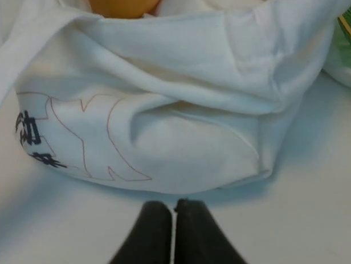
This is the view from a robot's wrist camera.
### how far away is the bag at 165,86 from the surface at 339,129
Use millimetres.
I'd say 129 mm.

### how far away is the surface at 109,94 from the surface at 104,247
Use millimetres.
I'd say 78 mm.

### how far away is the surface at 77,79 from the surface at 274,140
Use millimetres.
I'd say 113 mm.

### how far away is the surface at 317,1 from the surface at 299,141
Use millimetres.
I'd say 97 mm.

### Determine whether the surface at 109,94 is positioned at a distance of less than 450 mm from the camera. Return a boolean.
true

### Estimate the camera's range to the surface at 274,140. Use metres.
The surface at 274,140 sits about 0.288 m away.

